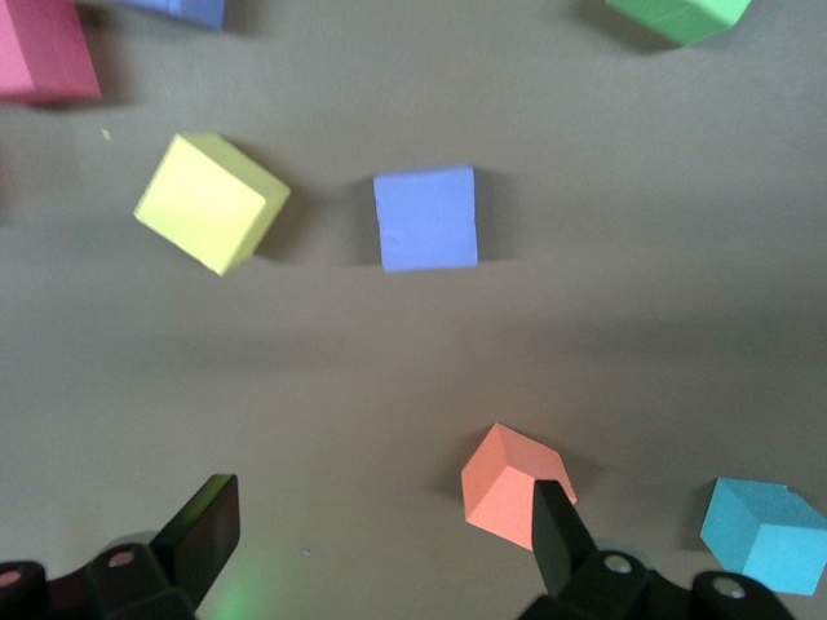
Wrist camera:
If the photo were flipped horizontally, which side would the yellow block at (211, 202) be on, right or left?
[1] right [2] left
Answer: 1
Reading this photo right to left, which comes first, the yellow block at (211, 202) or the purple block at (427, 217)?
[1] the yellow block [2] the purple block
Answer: 2
